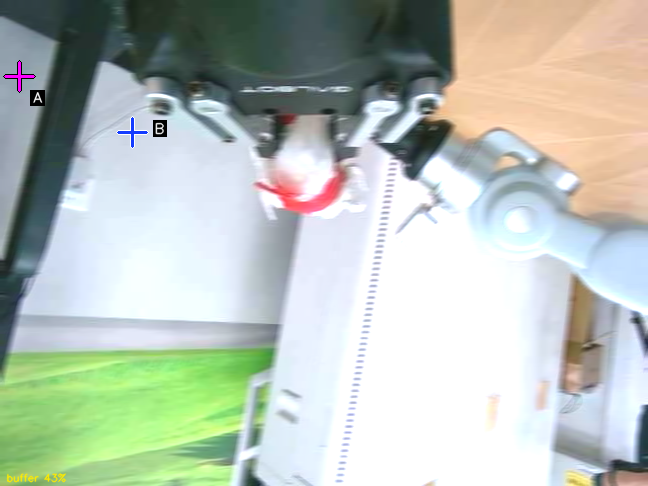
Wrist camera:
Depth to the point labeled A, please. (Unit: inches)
33.5
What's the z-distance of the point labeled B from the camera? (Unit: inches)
40.3
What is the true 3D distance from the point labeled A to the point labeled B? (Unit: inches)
9.6
